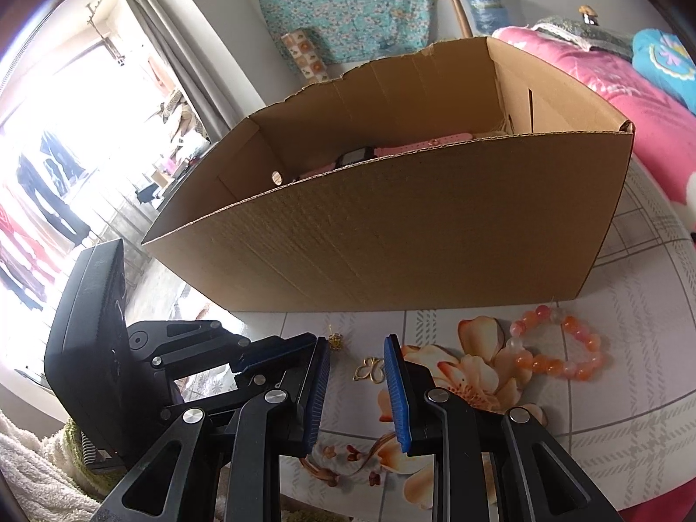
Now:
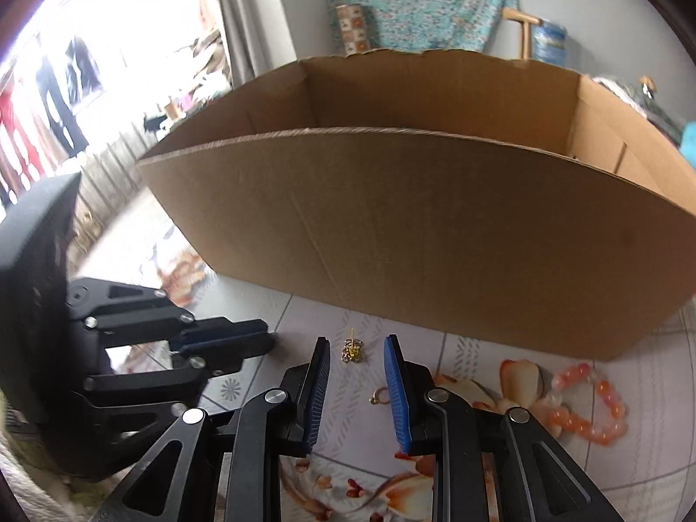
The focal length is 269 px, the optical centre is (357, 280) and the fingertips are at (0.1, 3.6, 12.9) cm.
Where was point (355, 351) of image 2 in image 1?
[336, 343]
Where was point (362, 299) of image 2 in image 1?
[334, 302]
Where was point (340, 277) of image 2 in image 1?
[305, 289]
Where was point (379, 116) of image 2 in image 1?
[332, 136]
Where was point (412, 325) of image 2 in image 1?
[379, 312]
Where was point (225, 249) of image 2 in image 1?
[227, 292]
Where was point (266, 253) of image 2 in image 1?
[252, 286]
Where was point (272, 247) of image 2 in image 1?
[254, 281]
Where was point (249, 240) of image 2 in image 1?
[237, 280]
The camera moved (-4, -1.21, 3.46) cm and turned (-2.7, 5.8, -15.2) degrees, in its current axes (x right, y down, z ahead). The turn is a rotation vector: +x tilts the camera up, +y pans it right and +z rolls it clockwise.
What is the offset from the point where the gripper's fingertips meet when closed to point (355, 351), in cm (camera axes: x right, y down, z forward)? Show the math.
Match in image 1: (336, 343)
Lens distortion: small
Corrected for the turn = (336, 343) rotated by (2.7, -5.8, 15.2) degrees = (295, 319)
Disparity in x = 295 − 355 = -60 px
Pixels from centre = 295 − 357 = -62 px
Depth = (focal length × move right − pixels from centre × move ahead) / disparity = (269 × (-4) − (-62) × 3.46) / (-60) = (-1076 − (-214.52)) / (-60) = -861.48 / (-60) = 14.4 cm
Right of the camera = (x − centre x) × depth / focal length = (355 − 357) × 14.4 / 269 = -0.1 cm
Down from the camera = (y − centre y) × depth / focal length = (351 − 280) × 14.4 / 269 = 3.8 cm
Offset = (right, down, depth) − fingertips = (-0.1, 3.8, 14.4) − (0.1, 3.6, 12.9) = (-0.2, 0.2, 1.5) cm
Between the fingers? maybe
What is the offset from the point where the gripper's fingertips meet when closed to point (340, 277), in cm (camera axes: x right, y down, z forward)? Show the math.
Match in image 1: (305, 289)
Lens distortion: small
Corrected for the turn = (305, 289) rotated by (2.7, -5.8, 15.2) degrees = (277, 259)
Disparity in x = 277 − 340 = -63 px
Pixels from centre = 277 − 357 = -80 px
Depth = (focal length × move right − pixels from centre × move ahead) / disparity = (269 × (-4) − (-80) × 3.46) / (-63) = (-1076 − (-276.8)) / (-63) = -799.2 / (-63) = 12.7 cm
Right of the camera = (x − centre x) × depth / focal length = (340 − 357) × 12.7 / 269 = -0.8 cm
Down from the camera = (y − centre y) × depth / focal length = (277 − 280) × 12.7 / 269 = -0.1 cm
Offset = (right, down, depth) − fingertips = (-0.8, -0.1, 12.7) − (0.1, 3.6, 12.9) = (-0.9, -3.7, -0.2) cm
Between the fingers? no
